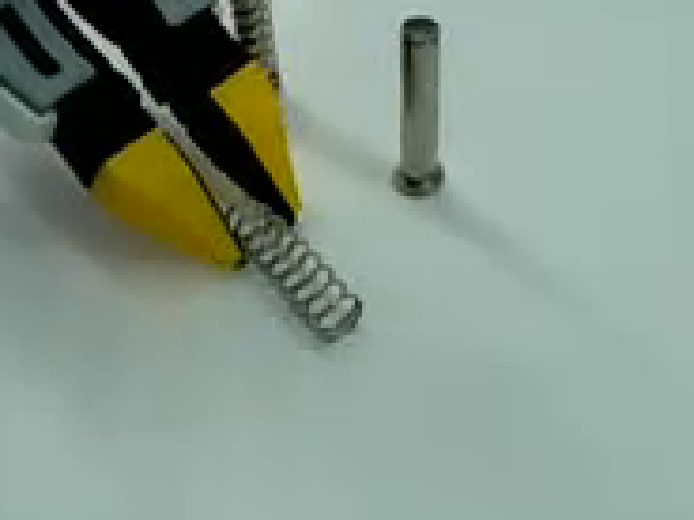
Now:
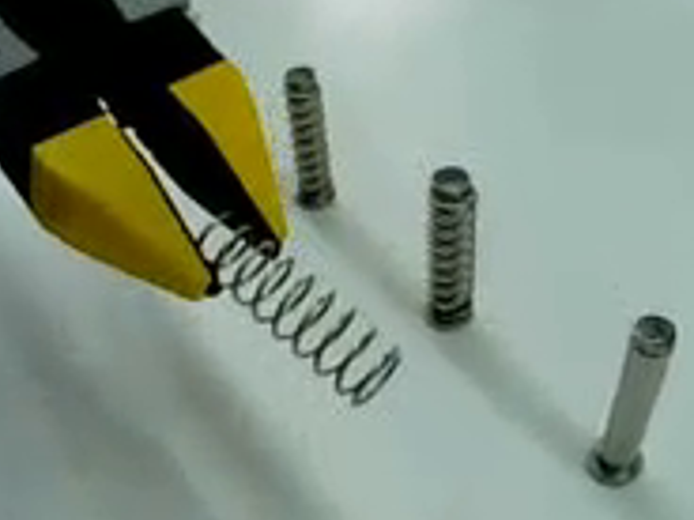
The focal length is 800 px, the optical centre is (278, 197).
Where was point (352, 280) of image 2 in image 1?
hidden
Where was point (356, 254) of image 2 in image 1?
hidden
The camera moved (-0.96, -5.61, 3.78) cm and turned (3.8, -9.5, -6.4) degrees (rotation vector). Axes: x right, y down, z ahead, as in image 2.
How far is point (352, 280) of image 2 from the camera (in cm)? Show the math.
Same point in image 1: hidden, so can't triangulate
Depth by eye ≈ 29.0 cm
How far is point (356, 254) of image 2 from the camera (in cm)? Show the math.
Same point in image 1: hidden, so can't triangulate
Depth by eye ≈ 30.1 cm
